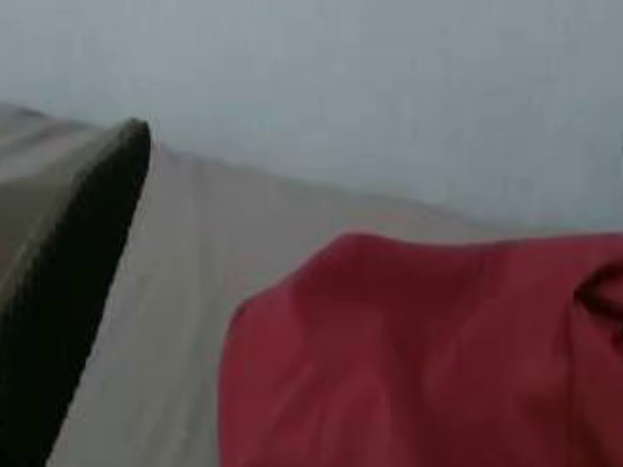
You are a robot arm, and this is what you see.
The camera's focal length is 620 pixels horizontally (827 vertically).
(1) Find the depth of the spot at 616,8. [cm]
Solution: 53.9cm
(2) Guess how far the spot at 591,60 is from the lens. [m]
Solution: 0.560m
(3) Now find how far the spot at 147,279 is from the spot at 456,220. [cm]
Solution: 29.7cm
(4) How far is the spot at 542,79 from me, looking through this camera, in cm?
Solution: 57.9cm
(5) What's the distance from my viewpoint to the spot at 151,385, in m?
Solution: 0.429m
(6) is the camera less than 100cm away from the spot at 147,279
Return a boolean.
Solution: true
